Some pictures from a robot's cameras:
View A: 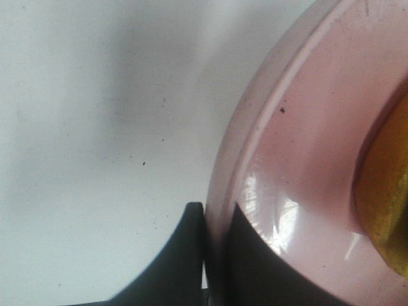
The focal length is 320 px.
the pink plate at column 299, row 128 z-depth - 4.6 inches
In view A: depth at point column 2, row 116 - 5.9 inches
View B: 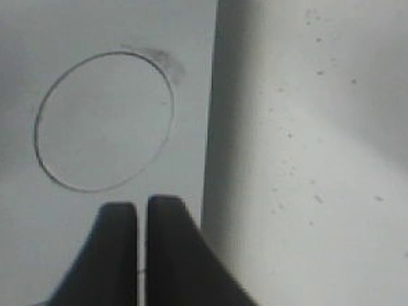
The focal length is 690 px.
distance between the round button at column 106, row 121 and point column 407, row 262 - 2.7 inches
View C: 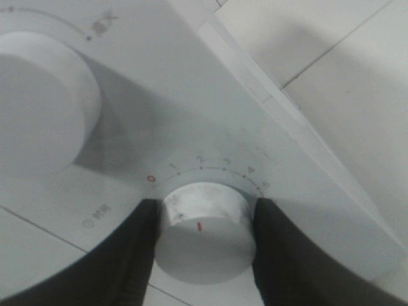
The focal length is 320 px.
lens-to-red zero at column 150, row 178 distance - 4.5 inches
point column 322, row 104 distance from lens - 11.4 inches
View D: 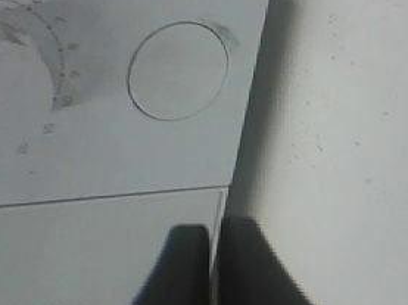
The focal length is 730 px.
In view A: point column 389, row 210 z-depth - 5.0 inches
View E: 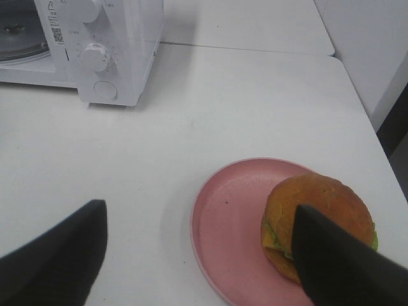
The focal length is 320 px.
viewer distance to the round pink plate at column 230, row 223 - 15.2 inches
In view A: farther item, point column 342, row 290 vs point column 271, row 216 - point column 342, row 290
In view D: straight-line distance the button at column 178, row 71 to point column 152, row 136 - 1.0 inches
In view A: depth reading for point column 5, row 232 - 6.5 inches
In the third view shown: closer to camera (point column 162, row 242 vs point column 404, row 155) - point column 162, row 242
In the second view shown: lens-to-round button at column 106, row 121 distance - 6.1 inches
